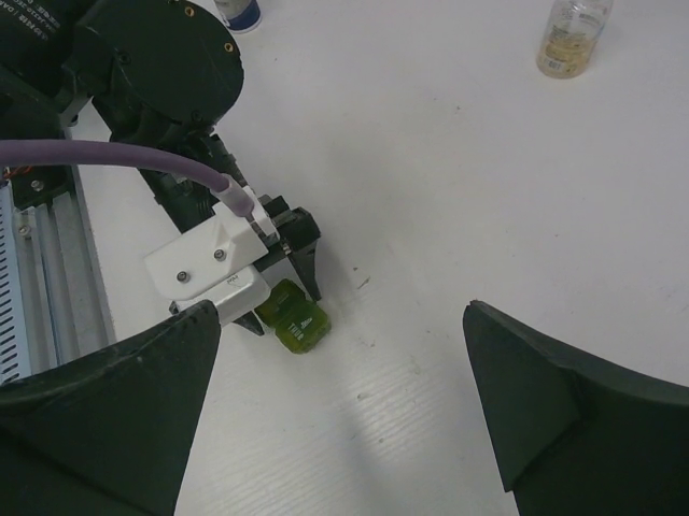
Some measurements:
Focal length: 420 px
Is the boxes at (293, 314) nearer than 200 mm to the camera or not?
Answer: No
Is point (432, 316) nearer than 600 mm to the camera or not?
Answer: Yes
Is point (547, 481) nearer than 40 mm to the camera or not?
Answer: No
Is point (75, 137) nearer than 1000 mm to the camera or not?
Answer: Yes
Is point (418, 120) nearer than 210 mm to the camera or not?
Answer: No
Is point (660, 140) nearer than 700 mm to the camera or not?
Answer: Yes
